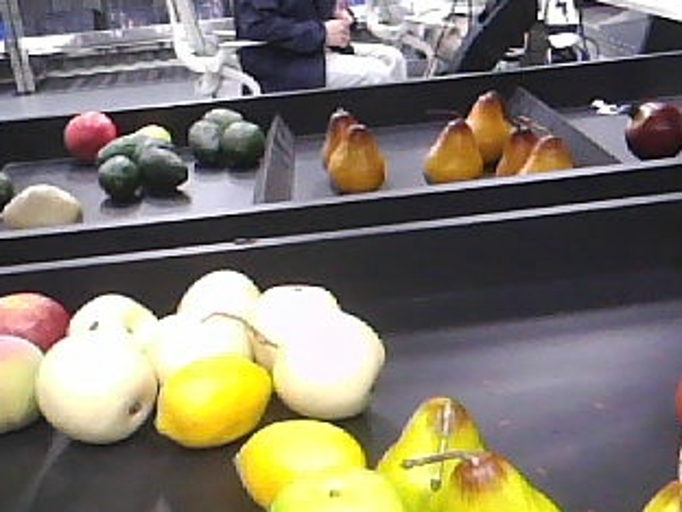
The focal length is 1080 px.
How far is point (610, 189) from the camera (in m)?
1.13
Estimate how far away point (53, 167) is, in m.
1.72
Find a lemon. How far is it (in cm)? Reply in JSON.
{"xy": [215, 397], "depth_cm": 76.1}
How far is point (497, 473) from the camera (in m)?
0.54
